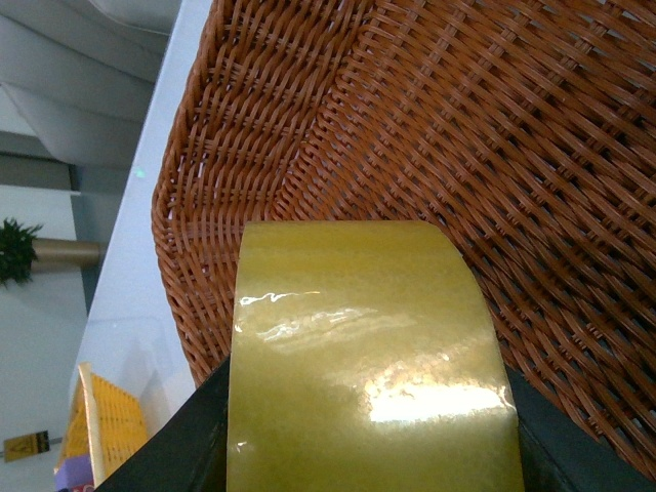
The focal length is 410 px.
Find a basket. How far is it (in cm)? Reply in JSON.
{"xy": [461, 133], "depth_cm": 15.1}
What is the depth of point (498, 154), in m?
0.141
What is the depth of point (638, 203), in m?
0.109
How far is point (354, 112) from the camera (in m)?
0.193
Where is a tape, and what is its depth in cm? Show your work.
Location: (364, 349)
Edges: (231, 356), (500, 356)
Span in pixels = 500 - 231 = 269 px
Real span ~ 4.9 cm
Distance = focal length * real span / span in pixels = 410 * 4.9 / 269 = 7.5 cm
